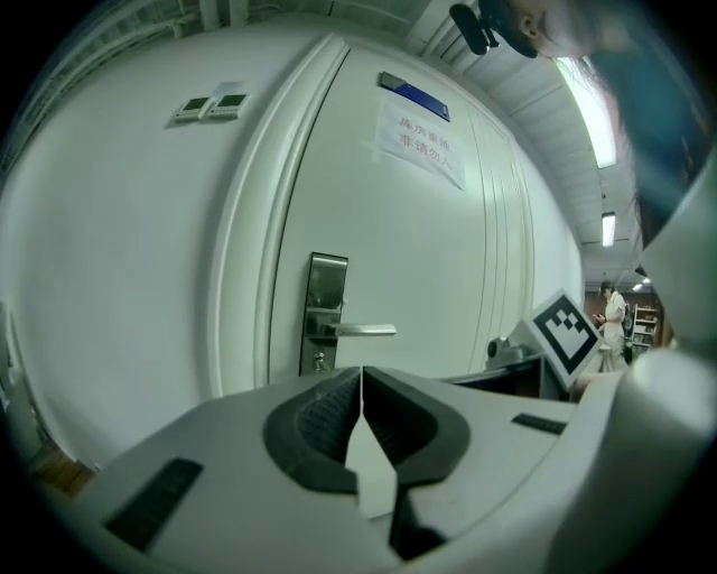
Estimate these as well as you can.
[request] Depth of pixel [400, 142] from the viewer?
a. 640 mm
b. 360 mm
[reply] b
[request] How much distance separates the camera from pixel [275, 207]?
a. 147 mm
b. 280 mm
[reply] b
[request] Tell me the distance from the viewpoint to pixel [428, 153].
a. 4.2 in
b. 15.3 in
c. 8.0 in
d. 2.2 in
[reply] b
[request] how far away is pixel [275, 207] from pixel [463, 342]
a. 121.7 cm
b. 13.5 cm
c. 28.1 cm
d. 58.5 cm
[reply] d
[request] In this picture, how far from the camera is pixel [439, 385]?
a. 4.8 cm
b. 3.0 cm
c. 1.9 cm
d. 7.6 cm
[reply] d
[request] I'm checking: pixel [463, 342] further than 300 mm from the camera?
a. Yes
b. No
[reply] a
